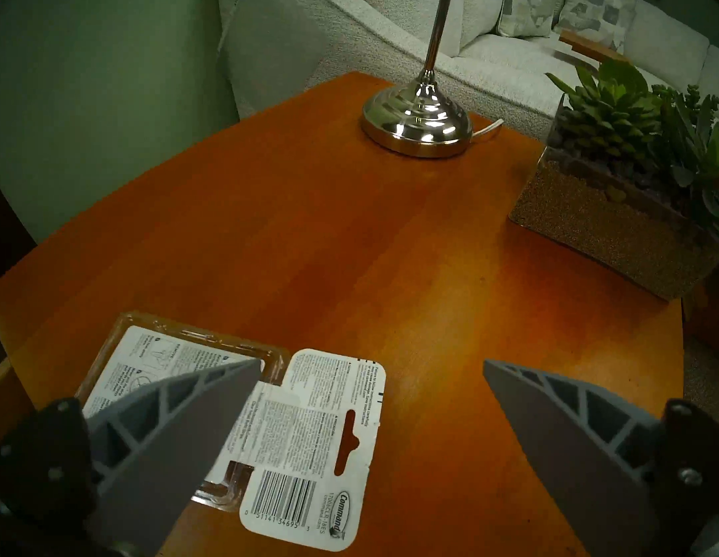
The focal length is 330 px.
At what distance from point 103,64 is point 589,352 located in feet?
2.784

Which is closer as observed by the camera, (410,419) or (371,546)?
(371,546)

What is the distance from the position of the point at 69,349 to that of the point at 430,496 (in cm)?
26.3

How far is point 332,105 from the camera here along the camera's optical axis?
453 mm

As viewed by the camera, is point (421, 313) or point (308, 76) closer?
point (421, 313)

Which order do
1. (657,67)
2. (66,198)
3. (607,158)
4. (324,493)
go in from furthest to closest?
(657,67), (66,198), (607,158), (324,493)

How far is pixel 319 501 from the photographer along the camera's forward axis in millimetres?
141

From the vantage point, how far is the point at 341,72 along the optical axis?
585mm

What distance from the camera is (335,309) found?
0.248 metres

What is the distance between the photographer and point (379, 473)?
18.1cm

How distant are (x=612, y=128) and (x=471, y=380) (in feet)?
0.777

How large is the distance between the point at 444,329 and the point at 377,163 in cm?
22.1

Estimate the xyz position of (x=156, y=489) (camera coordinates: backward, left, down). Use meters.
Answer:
(-0.062, 0.045, 0.046)

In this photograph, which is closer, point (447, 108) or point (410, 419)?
point (410, 419)

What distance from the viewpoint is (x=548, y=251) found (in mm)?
308

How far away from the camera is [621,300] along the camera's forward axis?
277mm

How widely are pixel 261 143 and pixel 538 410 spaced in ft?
1.290

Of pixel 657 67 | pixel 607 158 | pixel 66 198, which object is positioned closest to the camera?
pixel 607 158

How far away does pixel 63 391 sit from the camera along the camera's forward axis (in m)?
0.188

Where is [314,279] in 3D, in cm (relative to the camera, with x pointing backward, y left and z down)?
(-26.2, 3.7, 0.0)

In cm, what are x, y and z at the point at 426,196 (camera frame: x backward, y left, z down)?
(-34.2, -7.2, -8.8)

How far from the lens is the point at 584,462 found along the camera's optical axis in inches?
2.34

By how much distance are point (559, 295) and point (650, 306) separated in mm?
111
